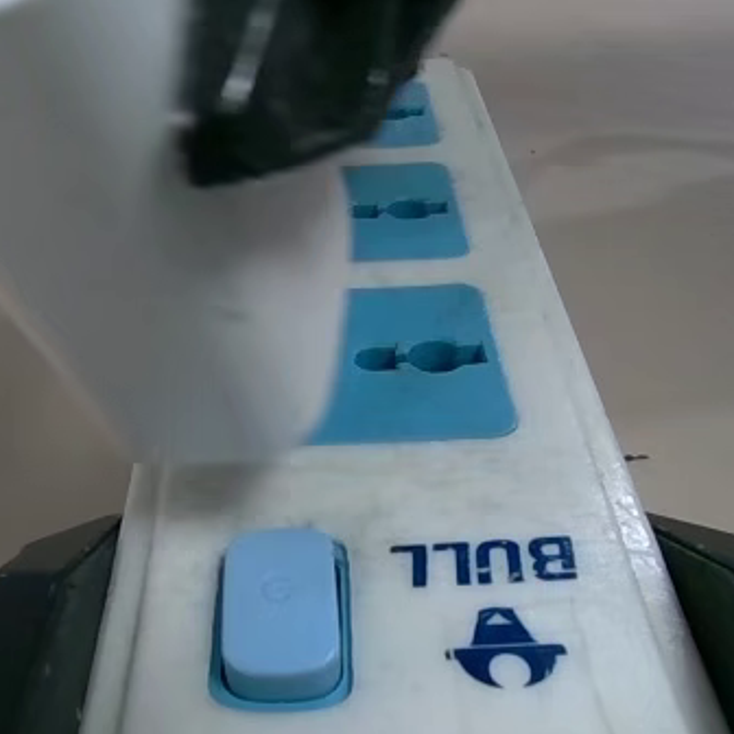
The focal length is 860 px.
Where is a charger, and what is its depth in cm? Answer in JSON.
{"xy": [108, 199], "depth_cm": 5.7}
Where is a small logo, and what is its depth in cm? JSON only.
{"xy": [505, 645], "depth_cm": 7.7}
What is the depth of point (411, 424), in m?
0.10
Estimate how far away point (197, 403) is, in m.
0.08
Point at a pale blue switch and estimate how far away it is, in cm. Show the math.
Position in the image: (280, 614)
Endpoints: (215, 618), (346, 618)
Apparent size = 346 - 215 = 131 px
True size: about 1.2 cm
Distance from the camera = focal length * true size / apparent size = 860 * 1.2 / 131 = 7.9 cm
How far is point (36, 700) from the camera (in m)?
0.07
